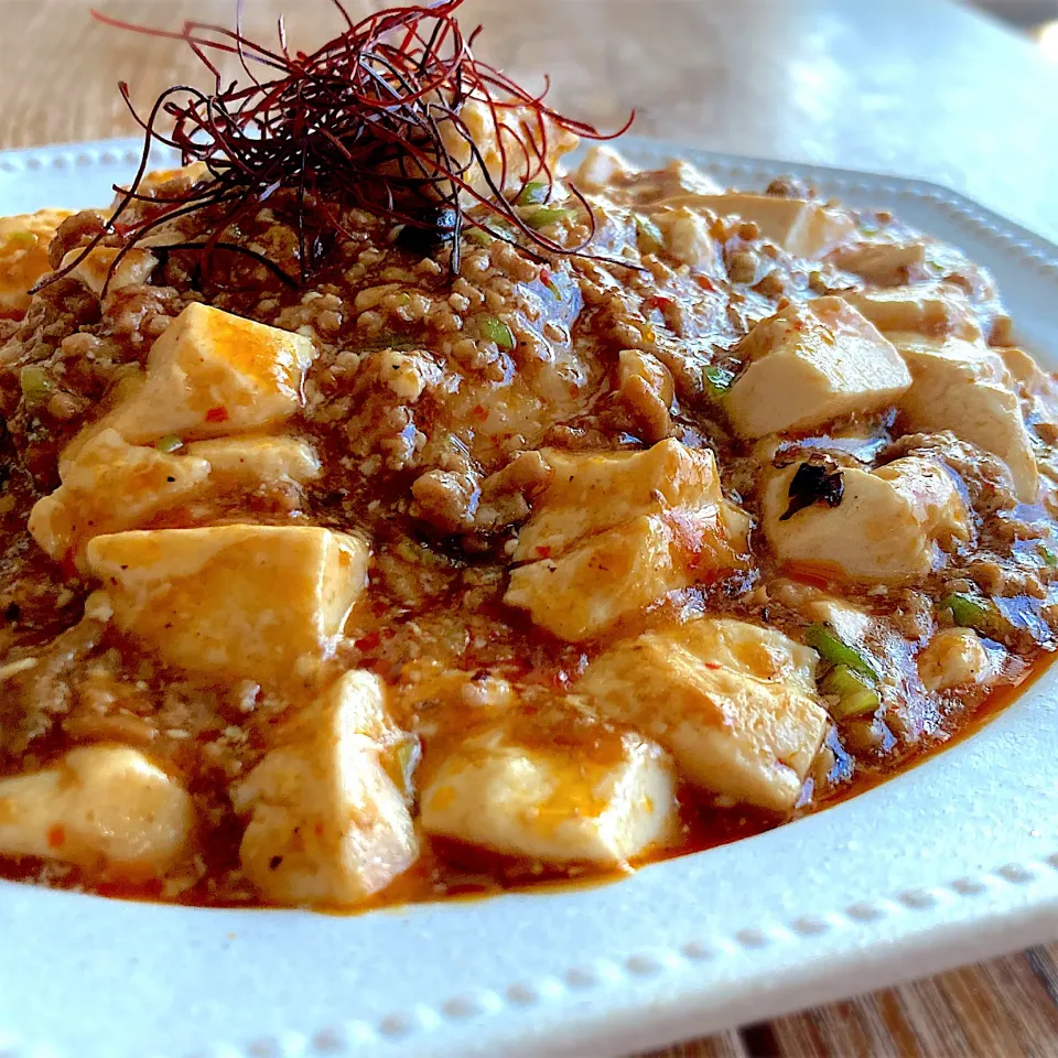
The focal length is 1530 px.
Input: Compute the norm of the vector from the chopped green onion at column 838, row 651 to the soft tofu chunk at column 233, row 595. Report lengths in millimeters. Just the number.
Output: 63
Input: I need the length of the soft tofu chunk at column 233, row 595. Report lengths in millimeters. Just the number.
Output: 27
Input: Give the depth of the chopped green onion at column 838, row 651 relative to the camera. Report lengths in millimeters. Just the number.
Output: 161
